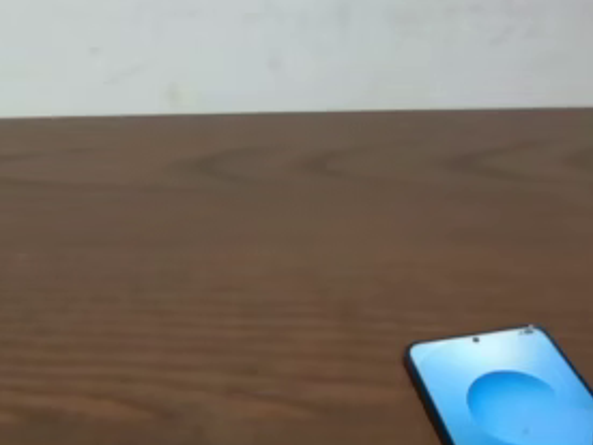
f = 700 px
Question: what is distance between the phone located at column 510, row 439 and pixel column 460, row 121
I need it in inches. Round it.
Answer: 14 inches.

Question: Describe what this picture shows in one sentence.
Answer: A smartphone with a lit light-blue screen lies at the lower right of an otherwise bare brown wood-grain surface, with a whitish wall behind it.

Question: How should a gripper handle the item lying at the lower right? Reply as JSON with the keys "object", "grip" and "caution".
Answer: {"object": "smartphone", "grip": "hold gently by its side edges", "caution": "avoid pressing on the screen or dropping it"}

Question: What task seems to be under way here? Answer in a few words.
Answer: Unclear; possibly approaching a phone

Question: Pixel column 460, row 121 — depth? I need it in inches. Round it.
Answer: 24 inches.

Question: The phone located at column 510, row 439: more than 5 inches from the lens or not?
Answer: Yes.

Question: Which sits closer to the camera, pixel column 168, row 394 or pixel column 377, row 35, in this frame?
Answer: Pixel column 168, row 394.

